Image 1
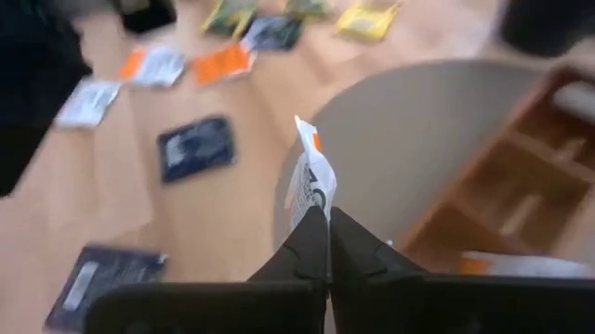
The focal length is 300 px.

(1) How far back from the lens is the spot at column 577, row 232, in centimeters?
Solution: Relative to the camera, the spot at column 577, row 232 sits at a depth of 18.4 cm.
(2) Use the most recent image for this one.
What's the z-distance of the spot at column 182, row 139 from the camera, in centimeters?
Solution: Measured from the camera, the spot at column 182, row 139 is 30.8 cm away.
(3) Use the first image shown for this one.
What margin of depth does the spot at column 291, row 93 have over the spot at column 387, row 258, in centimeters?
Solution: Taking the spot at column 387, row 258 as the reference, the spot at column 291, row 93 is farther away by 26.9 cm.
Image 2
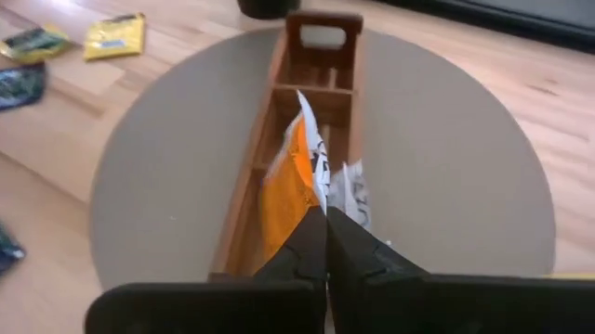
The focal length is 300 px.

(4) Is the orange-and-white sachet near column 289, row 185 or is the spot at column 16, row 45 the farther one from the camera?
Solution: Of the pair the orange-and-white sachet near column 289, row 185 and the spot at column 16, row 45, the one farther out is the spot at column 16, row 45.
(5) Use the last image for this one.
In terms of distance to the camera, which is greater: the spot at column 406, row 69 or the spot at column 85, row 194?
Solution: Comparing the spot at column 85, row 194 and the spot at column 406, row 69, the more distant object is the spot at column 406, row 69.
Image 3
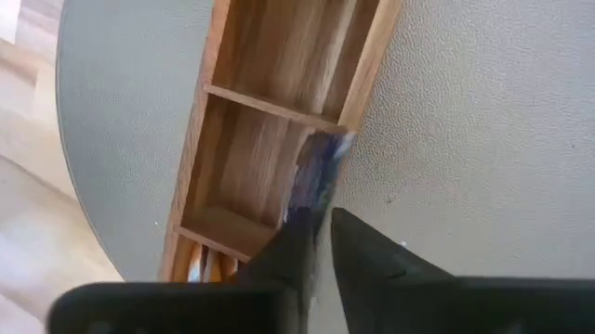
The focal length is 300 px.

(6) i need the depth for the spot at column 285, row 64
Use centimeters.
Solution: The spot at column 285, row 64 has a depth from the camera of 17.4 cm.
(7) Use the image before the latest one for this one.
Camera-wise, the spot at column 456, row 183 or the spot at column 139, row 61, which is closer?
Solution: Out of the spot at column 456, row 183 and the spot at column 139, row 61, closest to the camera is the spot at column 456, row 183.
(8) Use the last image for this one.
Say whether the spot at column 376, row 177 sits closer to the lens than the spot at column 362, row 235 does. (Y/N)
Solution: N
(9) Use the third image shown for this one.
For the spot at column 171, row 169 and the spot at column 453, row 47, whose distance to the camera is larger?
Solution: Seen from the camera, of the spot at column 171, row 169 and the spot at column 453, row 47 the further one is the spot at column 171, row 169.
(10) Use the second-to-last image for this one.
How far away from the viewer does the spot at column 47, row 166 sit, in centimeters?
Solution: Along the camera's viewing axis, the spot at column 47, row 166 is 26.5 cm out.
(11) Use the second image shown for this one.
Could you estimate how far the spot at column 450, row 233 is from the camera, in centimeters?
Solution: Seen from the camera, the spot at column 450, row 233 lies at a depth of 22.7 cm.
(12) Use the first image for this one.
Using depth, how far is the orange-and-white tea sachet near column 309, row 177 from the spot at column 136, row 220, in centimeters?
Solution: The estimated distance from the spot at column 136, row 220 to the orange-and-white tea sachet near column 309, row 177 is 21.4 cm.
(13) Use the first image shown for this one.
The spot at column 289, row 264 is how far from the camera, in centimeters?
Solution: The spot at column 289, row 264 is at a depth of 6.4 cm.
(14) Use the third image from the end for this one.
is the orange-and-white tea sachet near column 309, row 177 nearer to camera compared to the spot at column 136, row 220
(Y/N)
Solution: Y
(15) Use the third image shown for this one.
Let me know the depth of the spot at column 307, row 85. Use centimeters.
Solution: The depth of the spot at column 307, row 85 is 17.3 cm.
